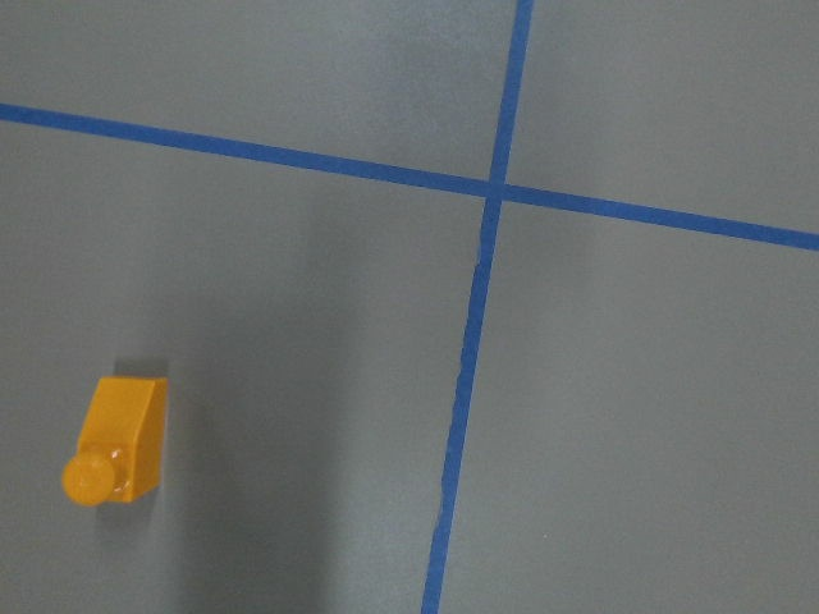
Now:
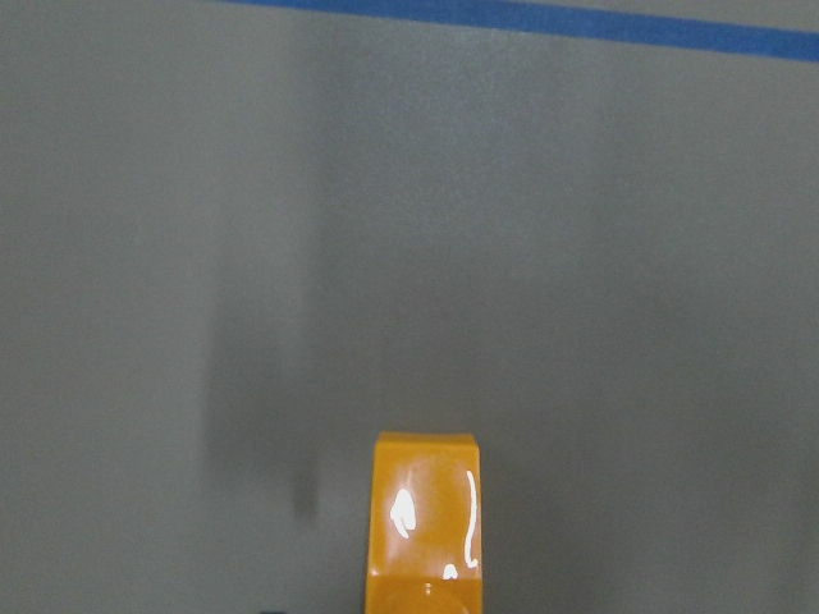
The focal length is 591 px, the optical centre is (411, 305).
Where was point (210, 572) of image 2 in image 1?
[15, 449]
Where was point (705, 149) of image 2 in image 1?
[307, 225]
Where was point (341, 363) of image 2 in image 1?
[95, 336]
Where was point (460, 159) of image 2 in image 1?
[169, 224]
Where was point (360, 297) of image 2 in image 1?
[108, 299]
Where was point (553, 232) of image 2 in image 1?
[219, 267]
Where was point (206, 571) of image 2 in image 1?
[13, 449]
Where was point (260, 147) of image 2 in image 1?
[56, 212]
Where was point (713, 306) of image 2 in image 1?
[305, 312]
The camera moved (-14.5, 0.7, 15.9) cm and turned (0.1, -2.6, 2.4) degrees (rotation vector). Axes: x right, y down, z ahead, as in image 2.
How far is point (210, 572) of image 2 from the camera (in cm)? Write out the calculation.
Same point in image 1: (15, 449)
Lens distortion: small
Corrected for the turn = (15, 449) rotated by (-0.1, 2.6, -2.4) degrees = (59, 461)
Disparity in x = 59 - 210 = -151 px
Pixels from centre = 59 - 411 = -352 px
Depth = (focal length · move right - pixels from centre · move ahead) / disparity = (591 · (-14.5) - (-352) · 15.9) / (-151) = (-8569.5 - (-5596.8)) / (-151) = -2972.7 / (-151) = 19.7 cm
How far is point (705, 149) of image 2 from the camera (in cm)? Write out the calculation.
Same point in image 1: (307, 225)
Lens distortion: small
Corrected for the turn = (307, 225) rotated by (-0.1, 2.6, -2.4) degrees = (331, 230)
Disparity in x = 331 - 705 = -374 px
Pixels from centre = 331 - 411 = -80 px
Depth = (focal length · move right - pixels from centre · move ahead) / disparity = (591 · (-14.5) - (-80) · 15.9) / (-374) = (-8569.5 - (-1272)) / (-374) = -7297.5 / (-374) = 19.5 cm
